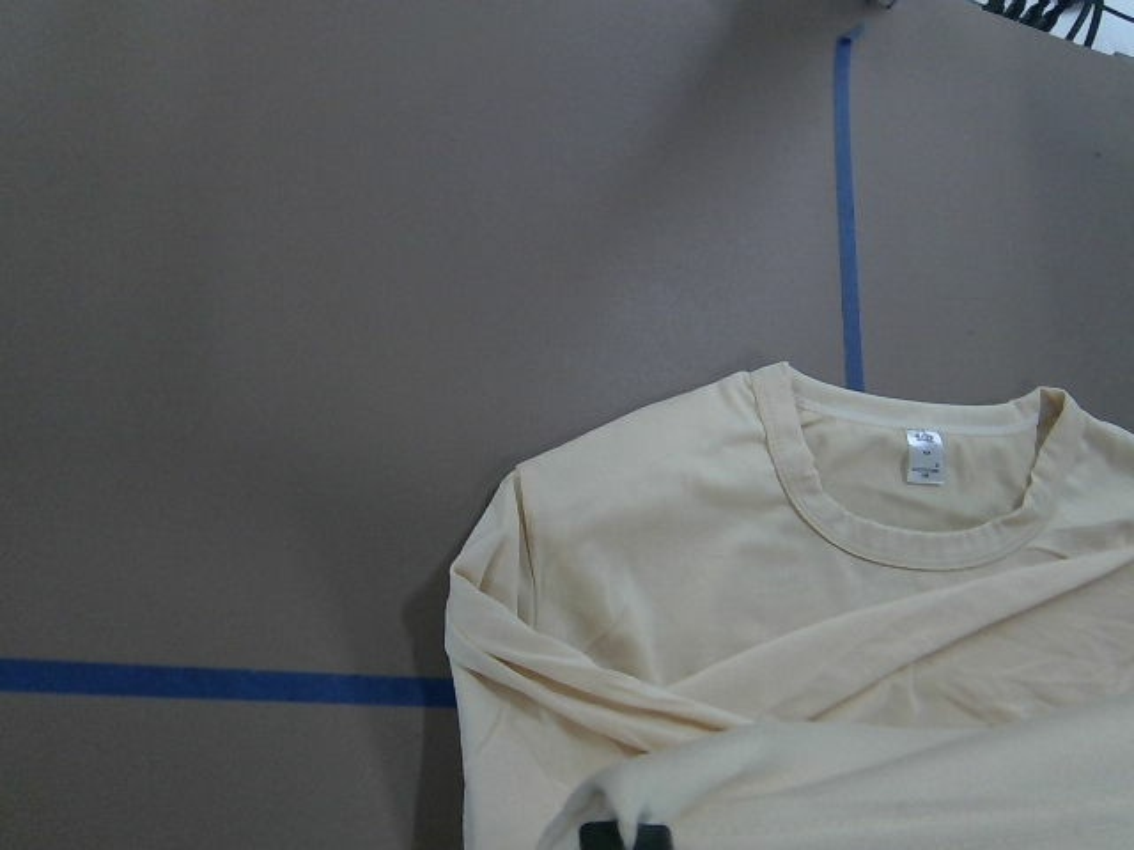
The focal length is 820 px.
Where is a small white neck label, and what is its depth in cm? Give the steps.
Location: (927, 447)
Edge pixels: (925, 431), (925, 484)
Size in the image = 484 - 431 = 53 px
Actual size ≈ 2.6 cm
Depth = focal length · actual size / size in the image = 820 · 2.6 / 53 = 40.2 cm
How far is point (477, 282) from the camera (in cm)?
34.6
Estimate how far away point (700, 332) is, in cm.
37.6
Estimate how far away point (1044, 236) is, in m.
0.464
